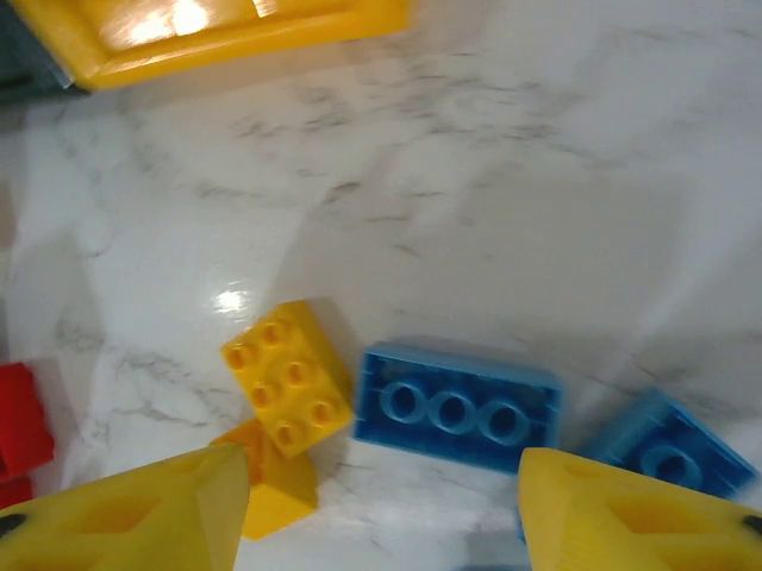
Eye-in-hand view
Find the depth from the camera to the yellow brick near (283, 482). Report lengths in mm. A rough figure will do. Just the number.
169
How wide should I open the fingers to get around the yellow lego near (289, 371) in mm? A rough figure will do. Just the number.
35
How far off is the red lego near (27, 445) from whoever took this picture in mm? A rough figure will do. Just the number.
202
